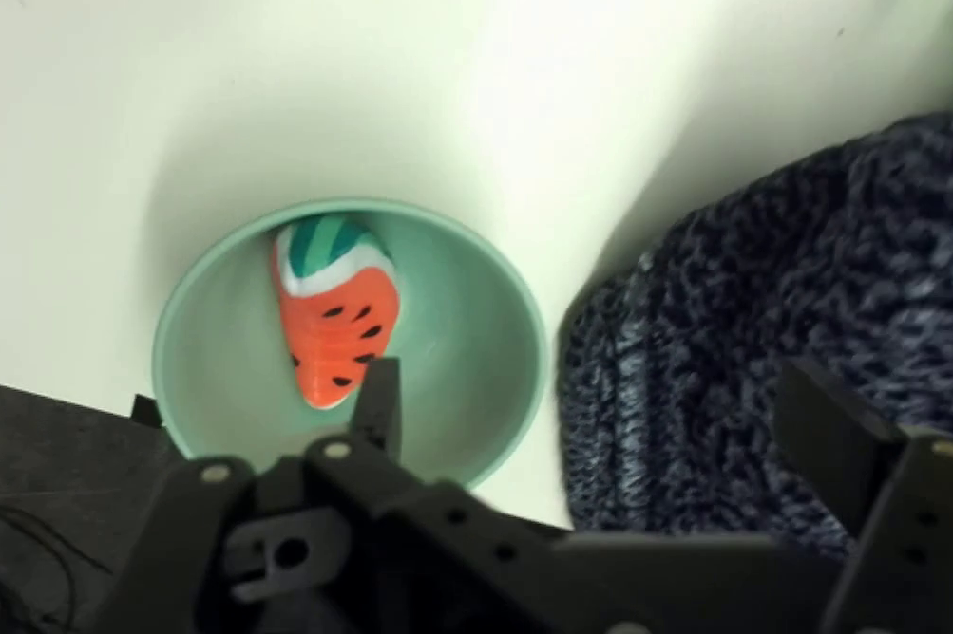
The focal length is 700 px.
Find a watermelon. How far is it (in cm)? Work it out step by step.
Location: (338, 325)
Edges: (281, 320), (400, 298)
Apparent size = √((400 − 281)² + (320 − 298)²) = 121 px
Physical size ≈ 5.7 cm
Distance = focal length × physical size / apparent size = 700 × 5.7 / 121 = 33.0 cm
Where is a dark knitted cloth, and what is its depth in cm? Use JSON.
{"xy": [790, 263], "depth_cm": 30.2}
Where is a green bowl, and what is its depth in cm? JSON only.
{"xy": [466, 329], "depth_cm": 36.1}
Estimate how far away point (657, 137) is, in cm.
36.2
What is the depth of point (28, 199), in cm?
33.7
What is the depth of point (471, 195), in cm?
36.4
